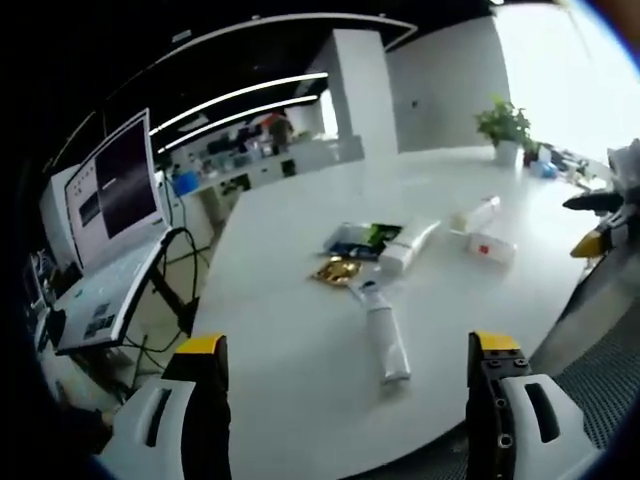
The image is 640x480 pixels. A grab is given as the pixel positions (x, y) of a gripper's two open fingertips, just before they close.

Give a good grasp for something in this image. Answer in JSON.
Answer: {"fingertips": [[359, 333], [404, 323]]}

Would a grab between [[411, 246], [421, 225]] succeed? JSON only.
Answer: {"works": false, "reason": "too_narrow"}

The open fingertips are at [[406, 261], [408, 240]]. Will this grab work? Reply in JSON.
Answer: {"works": false, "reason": "too_narrow"}

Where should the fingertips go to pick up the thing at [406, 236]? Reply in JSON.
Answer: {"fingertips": [[392, 232], [439, 241]]}

